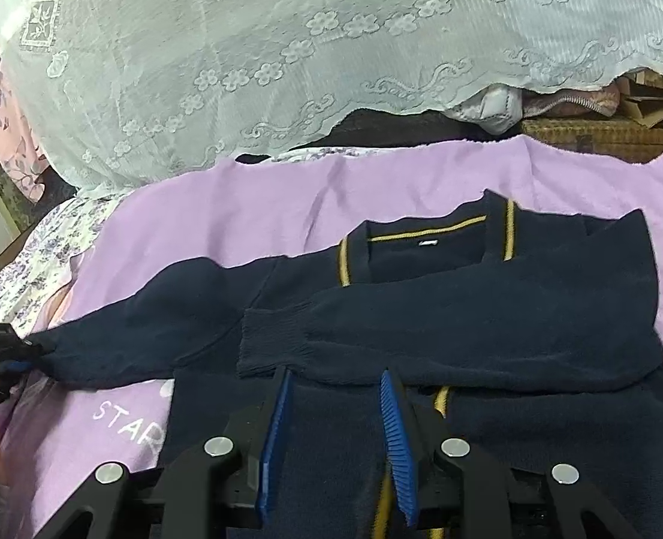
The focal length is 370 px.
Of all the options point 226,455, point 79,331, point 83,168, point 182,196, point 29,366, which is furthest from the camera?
point 83,168

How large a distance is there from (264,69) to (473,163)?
38.7 cm

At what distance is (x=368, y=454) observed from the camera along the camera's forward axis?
0.179m

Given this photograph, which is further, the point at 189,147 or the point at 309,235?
the point at 189,147

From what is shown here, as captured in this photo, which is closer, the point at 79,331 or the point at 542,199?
the point at 542,199

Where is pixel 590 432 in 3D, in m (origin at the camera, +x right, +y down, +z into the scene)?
(0.134, 0.083, 0.142)

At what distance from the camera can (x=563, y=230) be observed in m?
0.251

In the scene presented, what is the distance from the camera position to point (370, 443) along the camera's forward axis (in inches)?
7.21

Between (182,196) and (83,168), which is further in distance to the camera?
(83,168)

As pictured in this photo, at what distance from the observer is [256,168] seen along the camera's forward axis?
49.6 cm

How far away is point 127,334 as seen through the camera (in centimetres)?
31.3

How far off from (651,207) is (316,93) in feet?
1.625

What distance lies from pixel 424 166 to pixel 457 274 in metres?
0.162

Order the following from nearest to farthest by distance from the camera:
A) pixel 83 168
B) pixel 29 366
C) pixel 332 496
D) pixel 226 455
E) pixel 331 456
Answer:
pixel 226 455, pixel 332 496, pixel 331 456, pixel 29 366, pixel 83 168

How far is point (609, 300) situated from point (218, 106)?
0.640m

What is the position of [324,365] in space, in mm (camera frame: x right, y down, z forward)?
(-5, 63, 237)

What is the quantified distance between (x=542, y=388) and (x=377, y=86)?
49.2 cm

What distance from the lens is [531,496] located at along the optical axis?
0.196ft

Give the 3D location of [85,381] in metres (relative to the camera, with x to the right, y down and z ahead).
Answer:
(-0.230, 0.102, 0.277)

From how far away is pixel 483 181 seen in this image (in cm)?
32.3

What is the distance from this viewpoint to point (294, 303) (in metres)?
0.296

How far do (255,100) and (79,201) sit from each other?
1.953ft

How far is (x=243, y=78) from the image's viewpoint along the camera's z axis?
0.553 m
